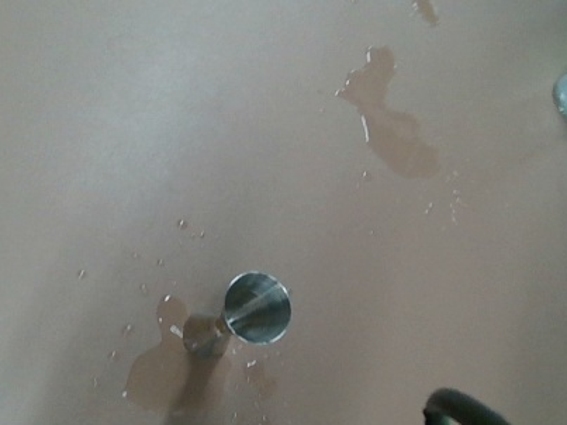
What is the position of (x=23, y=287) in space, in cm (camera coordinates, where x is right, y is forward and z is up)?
(-19.9, 40.6, -5.8)

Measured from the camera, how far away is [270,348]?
18.56 inches

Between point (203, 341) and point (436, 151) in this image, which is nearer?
point (203, 341)

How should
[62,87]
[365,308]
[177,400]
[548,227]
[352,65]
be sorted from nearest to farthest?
[177,400], [62,87], [365,308], [352,65], [548,227]

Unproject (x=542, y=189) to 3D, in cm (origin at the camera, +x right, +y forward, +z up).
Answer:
(31.9, 68.7, 2.8)

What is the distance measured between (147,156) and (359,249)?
0.223 m

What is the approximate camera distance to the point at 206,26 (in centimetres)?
56.3

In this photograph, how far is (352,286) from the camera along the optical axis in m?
0.527

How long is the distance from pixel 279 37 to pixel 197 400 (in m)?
0.383

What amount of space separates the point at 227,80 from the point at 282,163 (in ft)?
0.326

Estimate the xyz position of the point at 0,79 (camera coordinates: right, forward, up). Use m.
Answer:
(-0.238, 0.456, 0.111)

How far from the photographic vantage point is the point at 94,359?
0.409 m

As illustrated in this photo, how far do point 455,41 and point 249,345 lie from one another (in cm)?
48.3

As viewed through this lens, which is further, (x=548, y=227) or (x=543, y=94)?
(x=543, y=94)

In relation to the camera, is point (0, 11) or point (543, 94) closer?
point (0, 11)

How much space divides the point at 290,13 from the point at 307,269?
29.0 cm

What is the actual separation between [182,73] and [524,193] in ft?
1.401

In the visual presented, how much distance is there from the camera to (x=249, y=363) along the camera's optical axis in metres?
0.458

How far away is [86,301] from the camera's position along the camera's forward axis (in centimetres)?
42.2

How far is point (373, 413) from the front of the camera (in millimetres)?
490

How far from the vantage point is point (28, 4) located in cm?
49.0

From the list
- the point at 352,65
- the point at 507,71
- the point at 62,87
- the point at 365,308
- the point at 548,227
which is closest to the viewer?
the point at 62,87

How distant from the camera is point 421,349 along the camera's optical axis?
1.753ft
